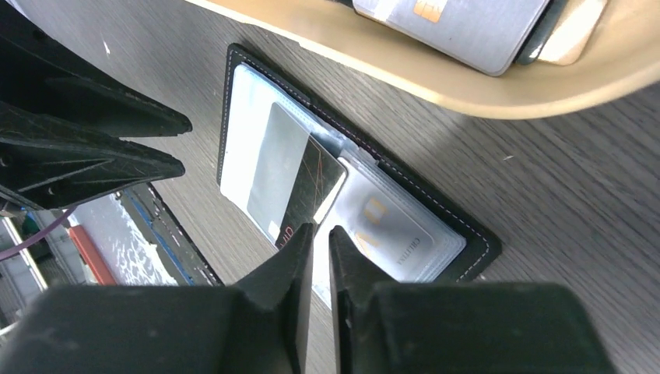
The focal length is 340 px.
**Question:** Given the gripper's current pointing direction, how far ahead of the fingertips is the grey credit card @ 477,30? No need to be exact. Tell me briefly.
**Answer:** 1 centimeter.

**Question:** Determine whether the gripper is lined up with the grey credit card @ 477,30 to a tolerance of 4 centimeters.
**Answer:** No.

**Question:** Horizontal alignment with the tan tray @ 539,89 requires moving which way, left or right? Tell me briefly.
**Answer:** Easy: right.

